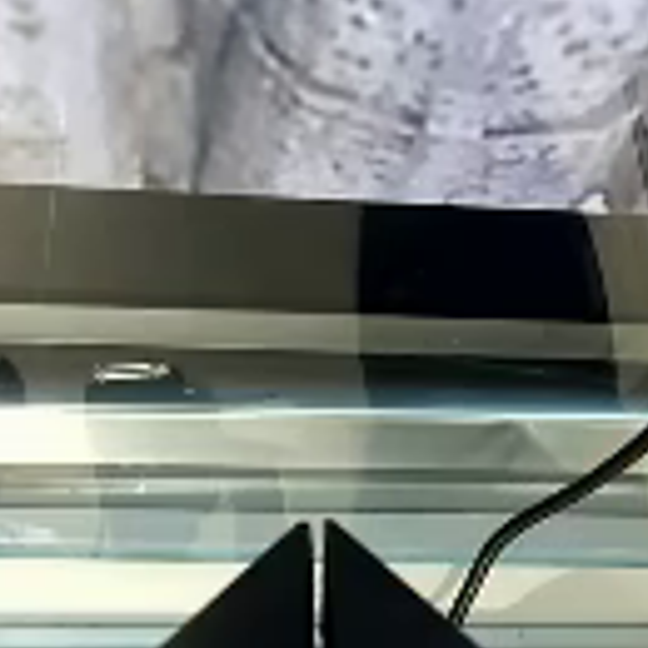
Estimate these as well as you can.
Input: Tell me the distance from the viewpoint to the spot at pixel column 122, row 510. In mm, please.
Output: 575
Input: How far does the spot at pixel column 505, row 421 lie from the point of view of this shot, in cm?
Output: 61.6
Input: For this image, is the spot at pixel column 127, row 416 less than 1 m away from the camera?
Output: yes
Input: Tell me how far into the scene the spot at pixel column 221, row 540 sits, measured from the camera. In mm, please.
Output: 572
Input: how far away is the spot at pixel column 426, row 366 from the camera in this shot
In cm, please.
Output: 61.6
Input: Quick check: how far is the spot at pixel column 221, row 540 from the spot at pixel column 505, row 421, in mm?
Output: 166
